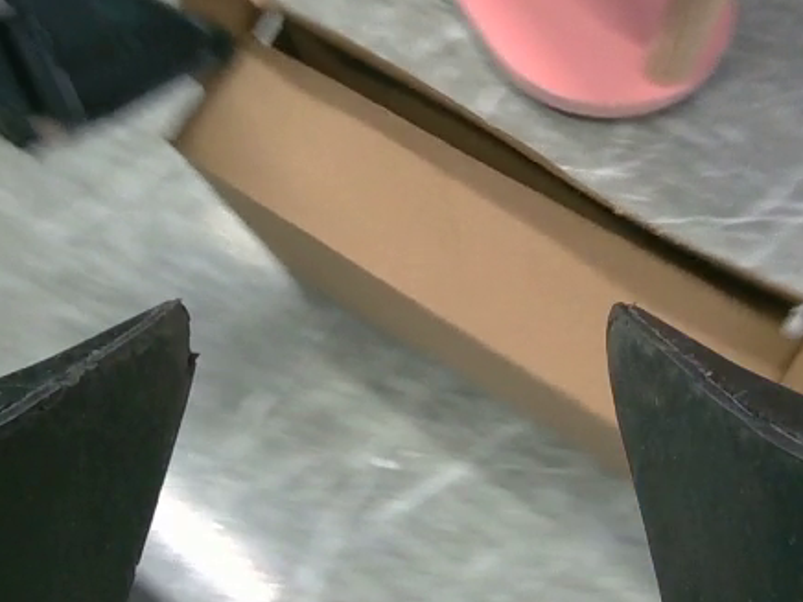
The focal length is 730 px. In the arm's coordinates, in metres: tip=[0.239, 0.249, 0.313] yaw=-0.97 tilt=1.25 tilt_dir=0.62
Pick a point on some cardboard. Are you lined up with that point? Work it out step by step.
Cardboard: at (395, 203)
Going straight down, the gripper lands at: (442, 452)
Error right in the picture ~ -0.013 m
Error up in the picture ~ 0.080 m
Picture right, in the arm's axes = (cos(yaw), sin(yaw)) = (cos(-0.97), sin(-0.97)) = (0.565, -0.825)
Picture up, in the arm's axes = (-sin(yaw), cos(yaw)) = (0.825, 0.565)
Move = error right * picture right + error up * picture up = -0.013 * (0.565, -0.825) + 0.080 * (0.825, 0.565) = (0.059, 0.056) m
New position = tip + move = (0.239, 0.249) + (0.059, 0.056) = (0.298, 0.305) m
Distance to move = sqrt(0.059**2 + 0.056**2) = 0.081 m
Lined up (within 0.02 m)? 0.081 >= 0.02, so no
